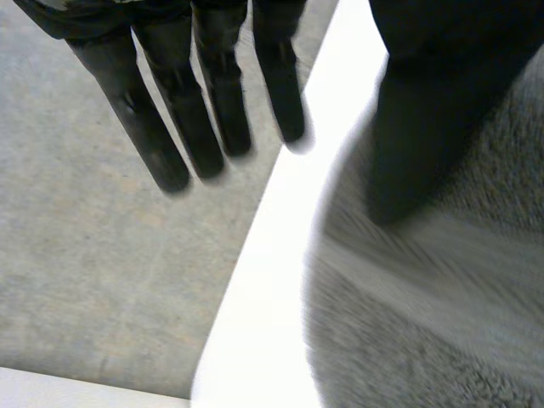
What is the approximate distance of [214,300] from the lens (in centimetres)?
53.4

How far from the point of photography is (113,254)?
485mm

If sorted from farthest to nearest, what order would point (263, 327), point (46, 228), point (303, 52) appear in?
point (303, 52) > point (46, 228) > point (263, 327)

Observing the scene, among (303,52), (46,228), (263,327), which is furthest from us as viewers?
(303,52)

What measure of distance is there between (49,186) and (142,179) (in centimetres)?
12.0

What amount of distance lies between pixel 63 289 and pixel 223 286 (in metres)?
0.228

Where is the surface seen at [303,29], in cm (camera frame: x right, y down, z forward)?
(4.9, -28.9, 53.9)

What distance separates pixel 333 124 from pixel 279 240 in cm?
16.1

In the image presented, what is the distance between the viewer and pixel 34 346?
0.465 meters

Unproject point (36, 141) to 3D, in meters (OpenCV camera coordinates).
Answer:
(-0.316, -0.088, 0.443)

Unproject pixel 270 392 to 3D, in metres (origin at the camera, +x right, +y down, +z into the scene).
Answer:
(-0.002, 0.174, 0.311)

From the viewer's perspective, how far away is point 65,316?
473 mm

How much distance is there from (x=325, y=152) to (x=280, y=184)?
0.106 m

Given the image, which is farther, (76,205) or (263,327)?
(76,205)

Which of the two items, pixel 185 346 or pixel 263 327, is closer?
pixel 263 327

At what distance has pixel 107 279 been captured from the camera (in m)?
0.486

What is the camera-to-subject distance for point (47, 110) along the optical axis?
1.456 feet

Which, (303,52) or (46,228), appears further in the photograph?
(303,52)

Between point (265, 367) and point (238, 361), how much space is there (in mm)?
76

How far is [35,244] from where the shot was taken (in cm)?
45.4

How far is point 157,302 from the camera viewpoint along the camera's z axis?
51.0 centimetres

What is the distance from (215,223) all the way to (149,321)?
18.1 centimetres

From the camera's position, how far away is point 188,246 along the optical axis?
516 millimetres
